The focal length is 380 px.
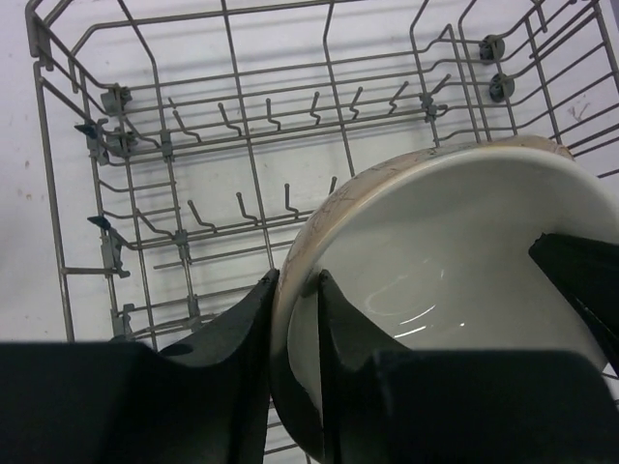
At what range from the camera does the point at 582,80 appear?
1.716ft

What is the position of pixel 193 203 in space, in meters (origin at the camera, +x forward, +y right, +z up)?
(0.434, -0.140, 0.037)

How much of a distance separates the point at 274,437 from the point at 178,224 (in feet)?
0.852

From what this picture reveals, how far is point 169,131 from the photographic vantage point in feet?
1.410

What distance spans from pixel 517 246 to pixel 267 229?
316mm

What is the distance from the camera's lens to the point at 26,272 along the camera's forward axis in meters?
0.412

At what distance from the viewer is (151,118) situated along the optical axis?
0.435 m

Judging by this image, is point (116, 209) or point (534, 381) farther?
point (116, 209)

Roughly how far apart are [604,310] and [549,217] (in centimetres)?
3.7

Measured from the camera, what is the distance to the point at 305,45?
47.1 cm

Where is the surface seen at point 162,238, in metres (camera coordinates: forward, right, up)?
(0.425, -0.173, -0.003)

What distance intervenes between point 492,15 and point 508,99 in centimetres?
13.2

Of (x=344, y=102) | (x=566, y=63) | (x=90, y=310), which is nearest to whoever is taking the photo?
(x=90, y=310)

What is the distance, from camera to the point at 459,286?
17.4cm

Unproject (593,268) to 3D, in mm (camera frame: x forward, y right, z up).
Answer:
(120, 90, -11)

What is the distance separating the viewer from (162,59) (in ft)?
1.468

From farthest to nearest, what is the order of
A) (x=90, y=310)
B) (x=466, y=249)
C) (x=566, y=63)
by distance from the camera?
(x=566, y=63) → (x=90, y=310) → (x=466, y=249)

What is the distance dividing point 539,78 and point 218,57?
0.421m

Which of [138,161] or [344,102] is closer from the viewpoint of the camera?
[138,161]

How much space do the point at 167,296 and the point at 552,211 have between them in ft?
1.294

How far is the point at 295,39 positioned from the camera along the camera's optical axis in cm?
47.0

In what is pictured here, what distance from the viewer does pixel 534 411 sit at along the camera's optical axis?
1.31 inches

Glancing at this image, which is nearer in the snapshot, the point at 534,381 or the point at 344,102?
the point at 534,381
